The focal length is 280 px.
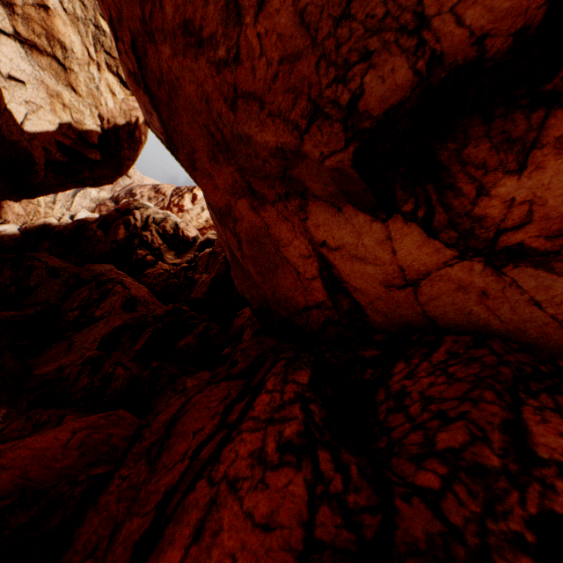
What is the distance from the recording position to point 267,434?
413 cm

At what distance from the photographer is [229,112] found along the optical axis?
240 inches

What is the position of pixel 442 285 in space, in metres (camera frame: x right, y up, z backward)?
(3.29, -0.08, -5.78)

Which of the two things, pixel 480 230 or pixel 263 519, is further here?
pixel 480 230

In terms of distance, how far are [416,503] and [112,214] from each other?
1603 inches

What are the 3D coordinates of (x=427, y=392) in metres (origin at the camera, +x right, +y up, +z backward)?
(2.20, -1.67, -4.23)

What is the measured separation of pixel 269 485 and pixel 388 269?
477 cm

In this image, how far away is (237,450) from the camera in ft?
13.6

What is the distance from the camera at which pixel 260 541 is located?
3.00 m

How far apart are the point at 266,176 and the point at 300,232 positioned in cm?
167

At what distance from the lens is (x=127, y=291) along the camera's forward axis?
23078 millimetres

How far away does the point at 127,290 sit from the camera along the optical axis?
23.1 m

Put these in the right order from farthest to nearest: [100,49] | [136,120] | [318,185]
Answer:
[136,120], [100,49], [318,185]

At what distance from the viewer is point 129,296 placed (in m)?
22.8

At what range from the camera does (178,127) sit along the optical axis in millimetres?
7352

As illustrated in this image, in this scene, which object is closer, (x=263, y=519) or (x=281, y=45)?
(x=263, y=519)

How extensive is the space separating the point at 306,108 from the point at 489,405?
5.46m

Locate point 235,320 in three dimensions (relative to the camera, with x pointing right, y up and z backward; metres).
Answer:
(-3.55, -3.01, -21.62)

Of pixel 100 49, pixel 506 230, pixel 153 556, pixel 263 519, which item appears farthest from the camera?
pixel 100 49

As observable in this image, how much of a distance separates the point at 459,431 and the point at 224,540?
297cm

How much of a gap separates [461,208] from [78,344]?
23.7 metres

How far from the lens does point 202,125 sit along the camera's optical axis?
684cm

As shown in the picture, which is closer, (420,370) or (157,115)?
(420,370)
